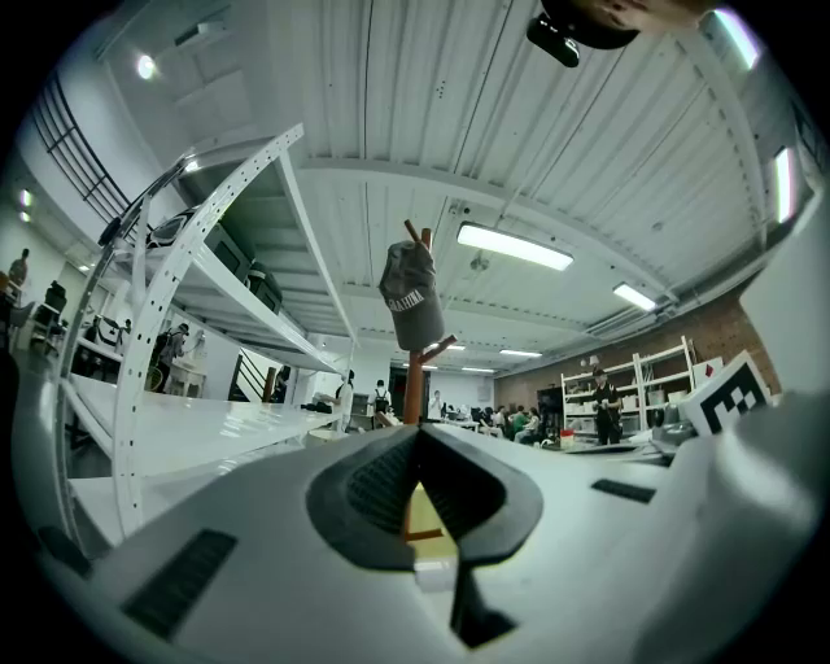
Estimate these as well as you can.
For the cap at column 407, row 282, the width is 10.8 cm.
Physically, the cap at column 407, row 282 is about 23.2 cm in length.
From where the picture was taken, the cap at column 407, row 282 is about 38.5 cm away.
